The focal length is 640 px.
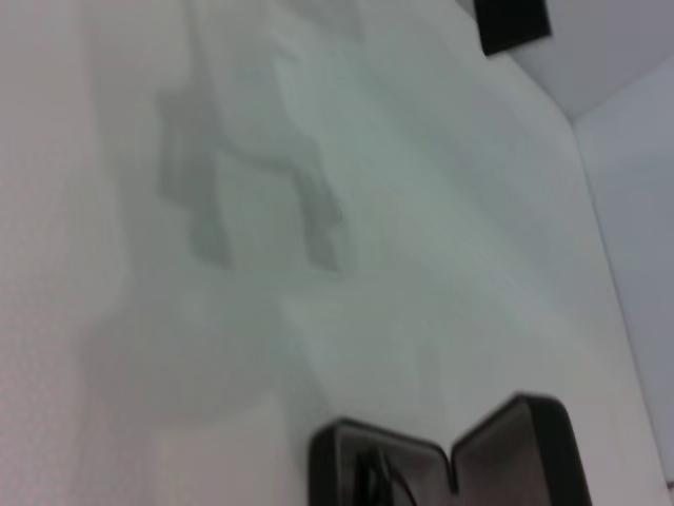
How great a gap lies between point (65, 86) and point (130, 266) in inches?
2.41

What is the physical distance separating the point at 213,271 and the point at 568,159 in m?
0.406

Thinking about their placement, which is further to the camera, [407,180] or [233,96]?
[407,180]

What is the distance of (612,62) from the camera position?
1.775 feet

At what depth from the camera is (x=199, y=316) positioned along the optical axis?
0.211m

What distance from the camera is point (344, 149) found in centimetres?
30.6

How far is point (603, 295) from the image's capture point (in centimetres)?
47.1

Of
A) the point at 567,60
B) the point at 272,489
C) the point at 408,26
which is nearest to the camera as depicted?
the point at 272,489

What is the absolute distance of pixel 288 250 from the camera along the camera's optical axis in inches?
9.89

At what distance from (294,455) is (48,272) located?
0.318 ft

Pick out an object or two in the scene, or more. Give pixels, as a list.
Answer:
- case [453,464]

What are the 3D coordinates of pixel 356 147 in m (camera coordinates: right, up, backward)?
(0.006, 0.053, -0.315)

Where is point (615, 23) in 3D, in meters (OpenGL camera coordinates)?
(0.215, 0.183, -0.510)

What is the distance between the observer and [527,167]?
0.469 metres

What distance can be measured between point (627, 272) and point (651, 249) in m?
0.025

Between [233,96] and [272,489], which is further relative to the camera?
[233,96]

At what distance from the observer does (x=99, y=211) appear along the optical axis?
7.88 inches

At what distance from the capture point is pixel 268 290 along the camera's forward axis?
0.236 metres
